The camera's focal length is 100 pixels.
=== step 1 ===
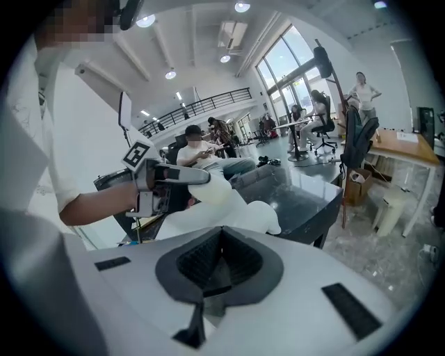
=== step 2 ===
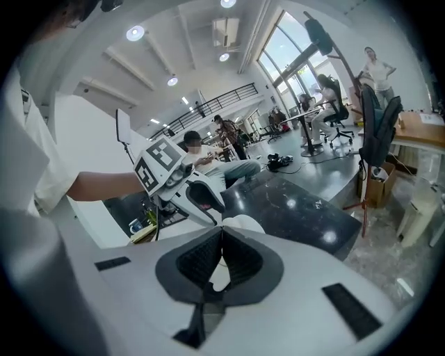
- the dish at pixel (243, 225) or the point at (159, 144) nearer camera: The point at (159, 144)
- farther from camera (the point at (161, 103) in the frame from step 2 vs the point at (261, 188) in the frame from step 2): The point at (161, 103) in the frame from step 2
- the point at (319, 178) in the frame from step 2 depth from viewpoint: 3.3 feet
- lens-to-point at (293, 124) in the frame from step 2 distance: 13.7 feet
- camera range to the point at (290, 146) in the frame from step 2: 8.3 feet
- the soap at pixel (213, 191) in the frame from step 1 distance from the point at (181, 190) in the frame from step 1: 0.3 feet
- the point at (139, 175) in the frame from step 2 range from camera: 0.5 feet
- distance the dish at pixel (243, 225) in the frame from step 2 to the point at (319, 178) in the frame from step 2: 4.6 feet
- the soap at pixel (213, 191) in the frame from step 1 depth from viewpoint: 0.6 feet
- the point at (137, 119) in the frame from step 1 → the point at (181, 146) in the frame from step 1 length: 21.0 feet
